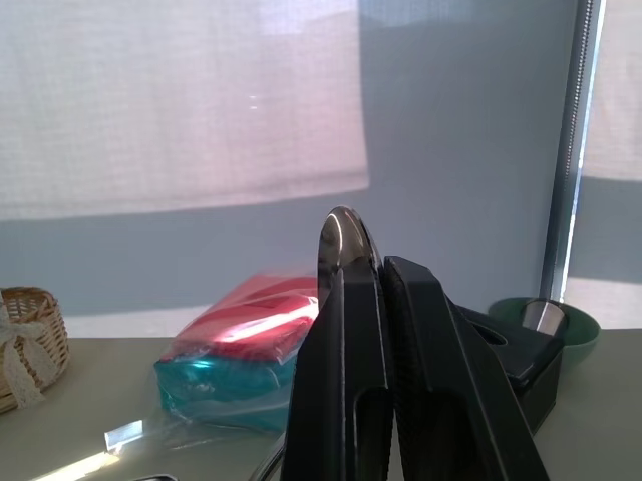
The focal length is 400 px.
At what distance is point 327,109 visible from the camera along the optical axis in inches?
28.28

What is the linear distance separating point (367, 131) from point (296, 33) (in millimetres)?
210

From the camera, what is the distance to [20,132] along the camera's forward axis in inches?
29.06

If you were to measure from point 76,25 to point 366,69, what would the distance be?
0.514m

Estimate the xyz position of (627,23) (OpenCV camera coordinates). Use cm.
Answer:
(52.1, -36.4, 65.6)

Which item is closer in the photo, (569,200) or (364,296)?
(364,296)

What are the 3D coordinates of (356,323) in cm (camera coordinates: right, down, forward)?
(0.7, 1.4, 6.8)

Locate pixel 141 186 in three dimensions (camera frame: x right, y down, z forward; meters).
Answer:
(-0.338, -0.104, 0.761)

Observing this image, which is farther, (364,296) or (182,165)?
(182,165)

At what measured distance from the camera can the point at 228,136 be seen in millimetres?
733

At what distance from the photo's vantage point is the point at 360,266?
92 millimetres

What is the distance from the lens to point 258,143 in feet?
2.423

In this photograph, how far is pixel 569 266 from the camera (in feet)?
2.593

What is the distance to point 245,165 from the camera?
0.750m

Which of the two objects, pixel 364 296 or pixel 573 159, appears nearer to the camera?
pixel 364 296

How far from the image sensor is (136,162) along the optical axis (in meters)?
0.749

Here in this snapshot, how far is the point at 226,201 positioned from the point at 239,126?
14.5 cm

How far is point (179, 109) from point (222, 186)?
15.9 cm

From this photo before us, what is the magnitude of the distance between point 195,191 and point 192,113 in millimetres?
145

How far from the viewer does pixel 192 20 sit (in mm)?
676

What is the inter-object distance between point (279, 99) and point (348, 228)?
0.657 m
